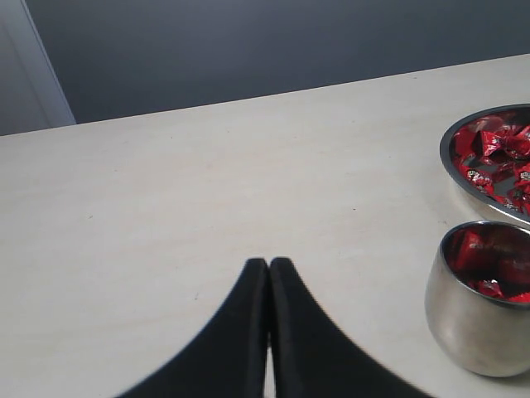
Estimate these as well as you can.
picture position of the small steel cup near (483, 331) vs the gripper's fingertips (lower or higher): lower
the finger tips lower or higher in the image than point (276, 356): higher
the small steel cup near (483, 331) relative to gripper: right 130 mm, then down 100 mm, then forward 99 mm
